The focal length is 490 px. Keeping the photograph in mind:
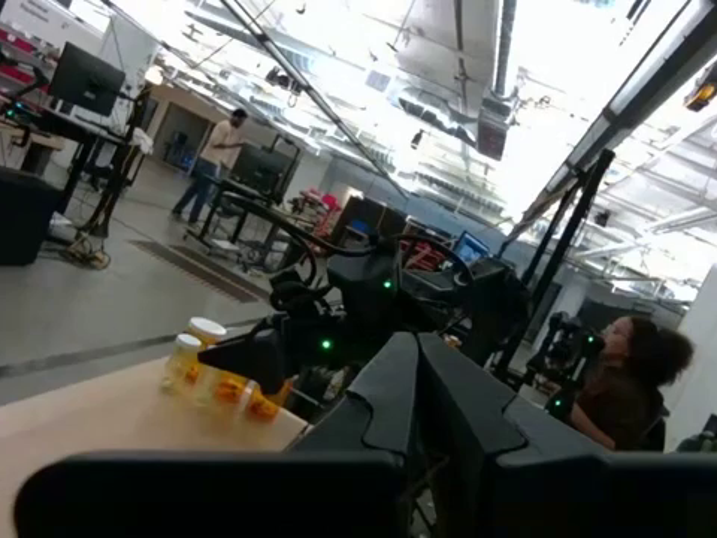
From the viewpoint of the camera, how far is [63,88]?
10.970ft

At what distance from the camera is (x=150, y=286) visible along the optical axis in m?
4.026

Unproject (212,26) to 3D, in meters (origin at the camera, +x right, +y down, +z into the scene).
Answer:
(-1.497, -2.503, 5.047)

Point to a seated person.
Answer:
[631,392]

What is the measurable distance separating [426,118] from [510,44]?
6.050 feet

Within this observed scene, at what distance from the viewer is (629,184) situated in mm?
4699

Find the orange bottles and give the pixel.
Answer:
(214, 371)

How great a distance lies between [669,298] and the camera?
467.8cm

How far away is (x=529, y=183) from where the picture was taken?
4866mm

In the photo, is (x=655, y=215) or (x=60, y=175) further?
(x=655, y=215)

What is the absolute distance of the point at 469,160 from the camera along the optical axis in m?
5.067

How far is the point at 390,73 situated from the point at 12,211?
141.23 inches

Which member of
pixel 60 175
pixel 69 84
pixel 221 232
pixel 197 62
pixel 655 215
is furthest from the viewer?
pixel 221 232

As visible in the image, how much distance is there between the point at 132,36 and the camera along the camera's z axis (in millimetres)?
3753

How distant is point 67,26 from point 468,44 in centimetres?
303.9

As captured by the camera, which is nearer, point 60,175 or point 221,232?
point 60,175

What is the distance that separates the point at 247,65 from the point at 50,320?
11.651 ft

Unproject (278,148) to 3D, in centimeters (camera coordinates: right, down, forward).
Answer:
(-88.1, -133.4, 542.6)

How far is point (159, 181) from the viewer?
580.1 cm
